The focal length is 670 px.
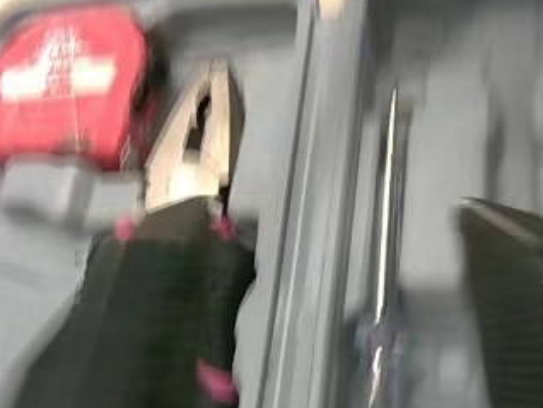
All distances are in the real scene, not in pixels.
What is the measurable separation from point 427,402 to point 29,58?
15.1cm

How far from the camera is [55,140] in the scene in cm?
19.2

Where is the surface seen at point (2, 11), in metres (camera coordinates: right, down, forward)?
(-0.087, -0.062, 0.225)

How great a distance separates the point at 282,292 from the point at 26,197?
0.084 metres

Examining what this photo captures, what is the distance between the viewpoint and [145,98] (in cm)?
19.7

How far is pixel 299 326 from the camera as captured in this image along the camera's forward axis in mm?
146

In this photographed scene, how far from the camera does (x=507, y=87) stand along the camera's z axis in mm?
169

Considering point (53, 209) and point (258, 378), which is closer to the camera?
point (258, 378)

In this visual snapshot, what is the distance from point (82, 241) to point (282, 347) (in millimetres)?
74

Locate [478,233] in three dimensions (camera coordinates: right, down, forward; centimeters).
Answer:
(3.1, 0.4, 9.8)

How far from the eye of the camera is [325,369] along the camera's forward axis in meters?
0.140

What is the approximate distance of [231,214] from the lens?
0.168 m

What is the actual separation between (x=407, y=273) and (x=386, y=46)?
6.6cm

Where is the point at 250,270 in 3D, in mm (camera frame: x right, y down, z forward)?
(-5, 16, 160)

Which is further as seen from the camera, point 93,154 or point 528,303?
point 93,154

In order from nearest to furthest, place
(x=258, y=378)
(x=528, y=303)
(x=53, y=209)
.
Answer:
(x=528, y=303) → (x=258, y=378) → (x=53, y=209)

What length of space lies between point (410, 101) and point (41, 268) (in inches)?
4.42

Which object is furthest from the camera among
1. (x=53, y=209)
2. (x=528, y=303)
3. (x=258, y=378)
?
(x=53, y=209)

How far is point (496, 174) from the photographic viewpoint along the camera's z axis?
0.518 ft

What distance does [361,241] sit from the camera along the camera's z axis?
0.508 ft

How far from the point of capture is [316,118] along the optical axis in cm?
16.9

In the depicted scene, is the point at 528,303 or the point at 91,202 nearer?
the point at 528,303

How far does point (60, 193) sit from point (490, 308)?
0.133 metres
